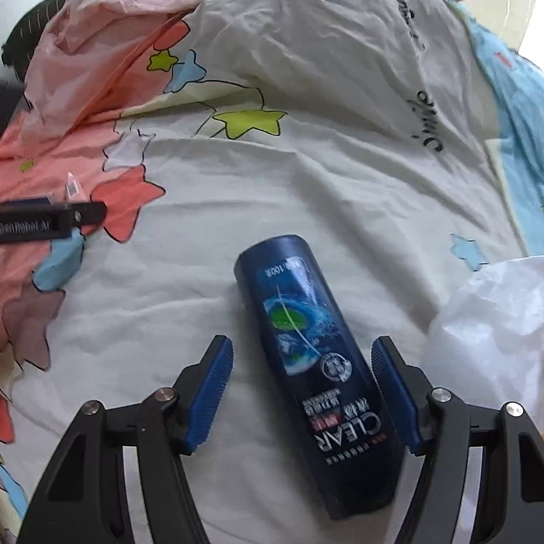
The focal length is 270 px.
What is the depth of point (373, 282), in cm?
14.9
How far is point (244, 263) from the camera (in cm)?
12.6
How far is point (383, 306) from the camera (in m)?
0.142
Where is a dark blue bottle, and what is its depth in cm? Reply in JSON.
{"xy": [338, 416], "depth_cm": 9.2}
